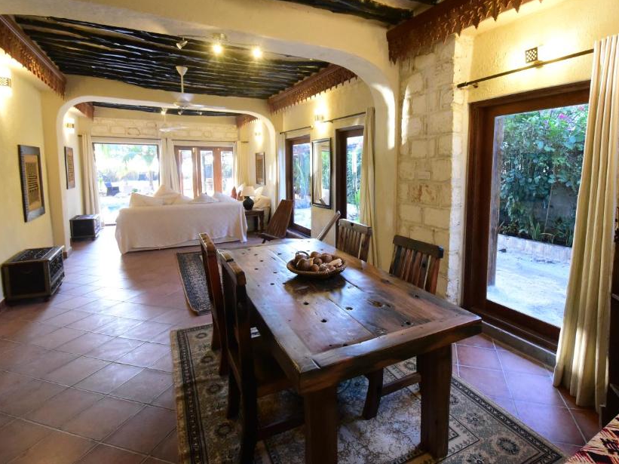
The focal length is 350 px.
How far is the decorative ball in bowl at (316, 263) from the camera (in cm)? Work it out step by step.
Edge pixels: (286, 265), (345, 265)
True size: about 33.3 cm
Size in pixels = 345 - 286 = 59 px
Distance = focal length * true size / size in pixels = 350 * 33.3 / 59 = 197.5 cm
